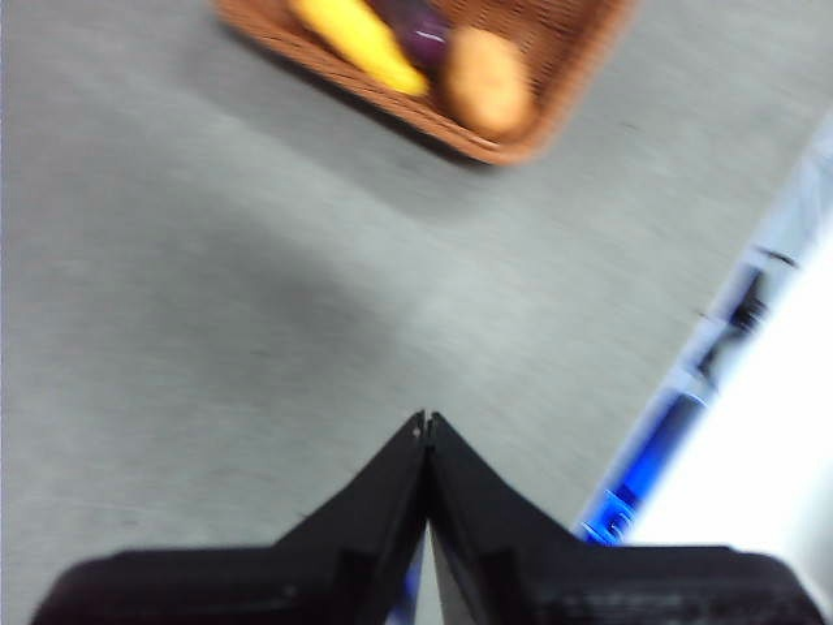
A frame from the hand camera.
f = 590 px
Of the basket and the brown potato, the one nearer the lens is the brown potato.
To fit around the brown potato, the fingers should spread 7 centimeters.
